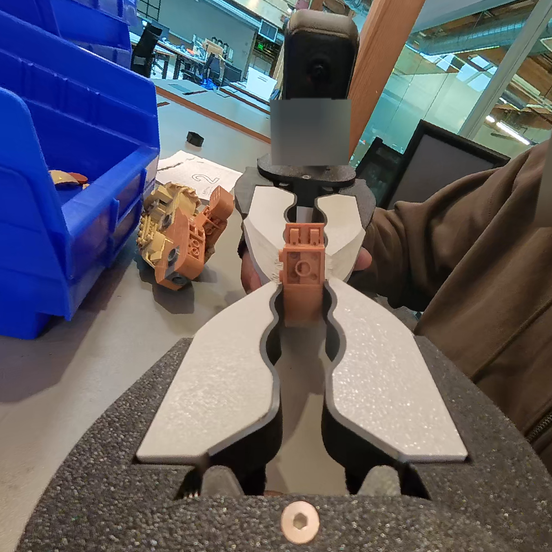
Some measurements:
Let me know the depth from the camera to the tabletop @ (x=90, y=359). 192 millimeters
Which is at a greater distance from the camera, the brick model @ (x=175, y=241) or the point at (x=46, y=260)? The brick model @ (x=175, y=241)
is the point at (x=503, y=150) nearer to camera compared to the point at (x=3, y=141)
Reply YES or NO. NO
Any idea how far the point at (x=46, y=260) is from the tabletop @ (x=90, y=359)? 66 millimeters
